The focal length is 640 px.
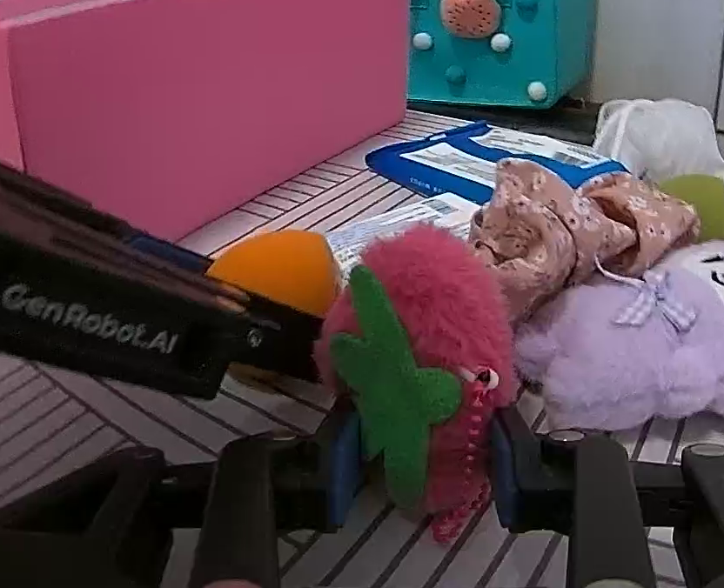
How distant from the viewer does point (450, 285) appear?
0.444 ft

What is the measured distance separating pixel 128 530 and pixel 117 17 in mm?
204

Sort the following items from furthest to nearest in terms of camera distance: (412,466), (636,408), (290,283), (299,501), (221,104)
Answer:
(221,104), (290,283), (636,408), (412,466), (299,501)

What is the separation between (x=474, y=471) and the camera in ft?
0.422

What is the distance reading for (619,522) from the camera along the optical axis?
0.071 m

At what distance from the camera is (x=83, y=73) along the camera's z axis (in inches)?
8.38

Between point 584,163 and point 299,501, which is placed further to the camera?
point 584,163

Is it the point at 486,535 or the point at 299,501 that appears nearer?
the point at 299,501

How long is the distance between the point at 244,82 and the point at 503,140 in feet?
0.470

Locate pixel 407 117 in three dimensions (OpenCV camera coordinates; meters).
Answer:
(0.031, -0.125, 0.448)

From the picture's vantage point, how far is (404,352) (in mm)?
131

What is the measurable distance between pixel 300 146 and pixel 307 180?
1.9 centimetres

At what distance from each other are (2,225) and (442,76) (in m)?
0.907

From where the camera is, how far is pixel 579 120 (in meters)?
0.890

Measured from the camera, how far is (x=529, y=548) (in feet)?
0.471

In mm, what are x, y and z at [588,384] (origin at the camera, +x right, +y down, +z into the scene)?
(60, 25, 163)

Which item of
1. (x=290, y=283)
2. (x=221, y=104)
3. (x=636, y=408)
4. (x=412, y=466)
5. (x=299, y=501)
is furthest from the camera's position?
(x=221, y=104)

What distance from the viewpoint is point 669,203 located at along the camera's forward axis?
0.684 feet

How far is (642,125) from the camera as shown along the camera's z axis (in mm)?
292

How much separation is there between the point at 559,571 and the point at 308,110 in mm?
269

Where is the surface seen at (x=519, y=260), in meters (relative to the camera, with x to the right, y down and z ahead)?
(0.044, -0.009, 0.180)

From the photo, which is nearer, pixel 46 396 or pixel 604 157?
pixel 46 396

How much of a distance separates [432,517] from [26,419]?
5.08 inches
